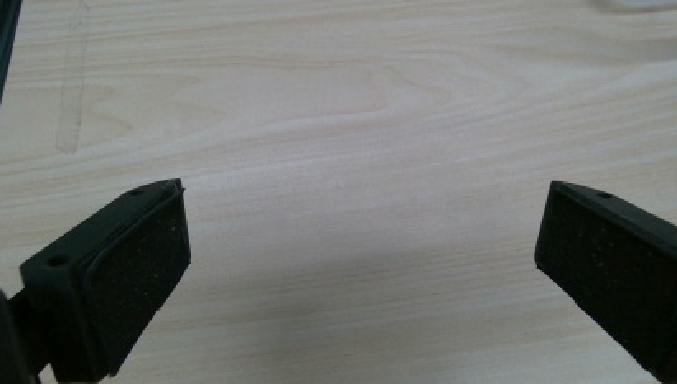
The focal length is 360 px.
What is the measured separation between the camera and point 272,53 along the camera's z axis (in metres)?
0.18

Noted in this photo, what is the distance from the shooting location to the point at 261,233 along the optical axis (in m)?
0.15

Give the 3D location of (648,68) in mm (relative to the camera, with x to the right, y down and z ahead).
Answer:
(154, -61, 177)

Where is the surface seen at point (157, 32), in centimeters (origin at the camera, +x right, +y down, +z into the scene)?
(-9.2, -8.1, 17.9)

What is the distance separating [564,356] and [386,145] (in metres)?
0.11

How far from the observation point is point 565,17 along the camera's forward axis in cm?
18.8

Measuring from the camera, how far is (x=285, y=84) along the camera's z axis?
0.17 metres

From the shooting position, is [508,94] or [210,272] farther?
[508,94]

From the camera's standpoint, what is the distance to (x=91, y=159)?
0.509ft

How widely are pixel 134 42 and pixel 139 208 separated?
14.3 cm

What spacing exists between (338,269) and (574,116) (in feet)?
0.43

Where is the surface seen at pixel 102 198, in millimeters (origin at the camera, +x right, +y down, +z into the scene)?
(-99, 3, 149)

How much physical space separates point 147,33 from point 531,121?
19.2 cm

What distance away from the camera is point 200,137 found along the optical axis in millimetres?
160

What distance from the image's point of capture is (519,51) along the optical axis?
18.0 cm

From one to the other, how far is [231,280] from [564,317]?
0.13 meters

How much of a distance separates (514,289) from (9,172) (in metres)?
0.22

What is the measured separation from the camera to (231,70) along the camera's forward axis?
172 mm

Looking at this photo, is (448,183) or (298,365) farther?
(448,183)

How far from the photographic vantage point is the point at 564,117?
0.17 m
